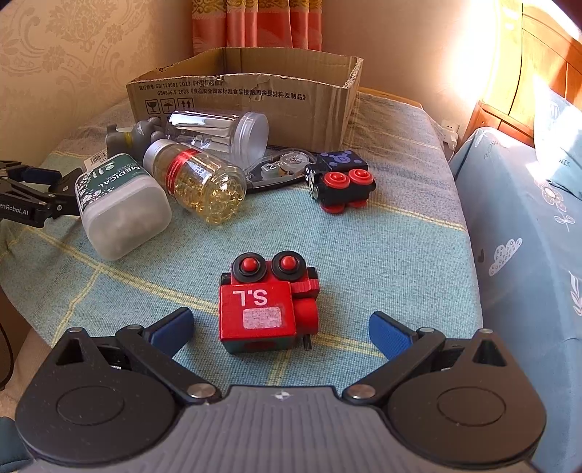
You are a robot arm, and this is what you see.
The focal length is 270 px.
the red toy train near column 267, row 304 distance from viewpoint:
129 millimetres.
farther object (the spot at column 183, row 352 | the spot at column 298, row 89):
The spot at column 298, row 89.
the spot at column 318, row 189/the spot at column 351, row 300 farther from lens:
The spot at column 318, row 189.
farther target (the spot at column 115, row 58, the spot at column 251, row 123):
The spot at column 115, row 58.
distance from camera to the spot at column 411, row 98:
933 millimetres.
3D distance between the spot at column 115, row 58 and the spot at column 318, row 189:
509 millimetres.
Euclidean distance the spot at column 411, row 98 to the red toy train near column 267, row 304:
1191 millimetres.
